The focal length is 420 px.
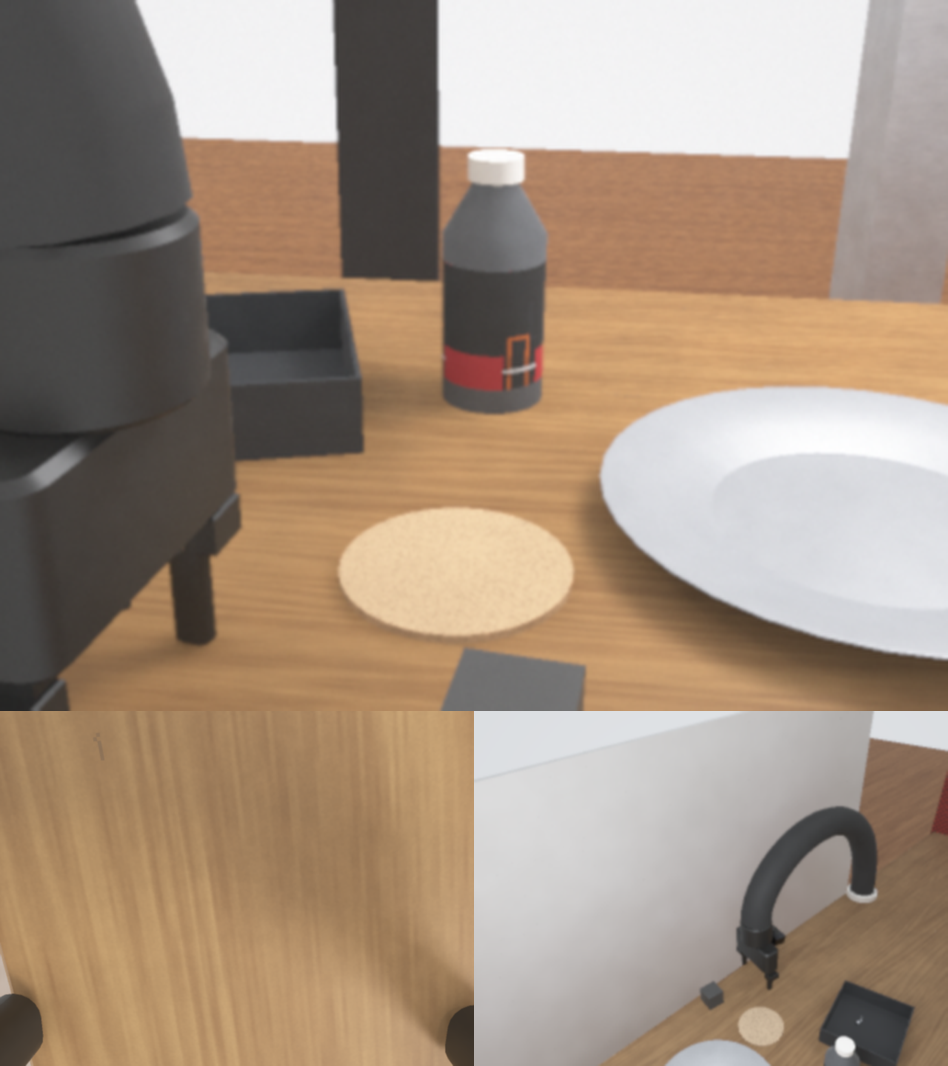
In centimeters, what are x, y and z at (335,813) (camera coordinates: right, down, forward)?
(2.0, -1.5, 8.7)

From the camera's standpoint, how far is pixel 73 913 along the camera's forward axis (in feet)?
0.306

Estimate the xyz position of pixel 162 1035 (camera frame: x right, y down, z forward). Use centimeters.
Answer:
(-1.8, 3.5, 10.0)

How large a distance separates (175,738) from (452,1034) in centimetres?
8.6

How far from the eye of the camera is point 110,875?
91mm

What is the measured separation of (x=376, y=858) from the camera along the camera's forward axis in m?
0.089

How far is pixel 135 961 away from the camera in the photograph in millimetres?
96

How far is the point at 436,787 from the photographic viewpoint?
8.5cm

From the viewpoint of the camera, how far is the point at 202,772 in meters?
0.085

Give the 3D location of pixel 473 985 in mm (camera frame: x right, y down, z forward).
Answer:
(53, 22, 95)

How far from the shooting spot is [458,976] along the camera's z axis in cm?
9.4

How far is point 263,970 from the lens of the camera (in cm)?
9.5

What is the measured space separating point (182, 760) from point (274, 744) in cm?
1.9

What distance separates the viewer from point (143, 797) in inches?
3.42
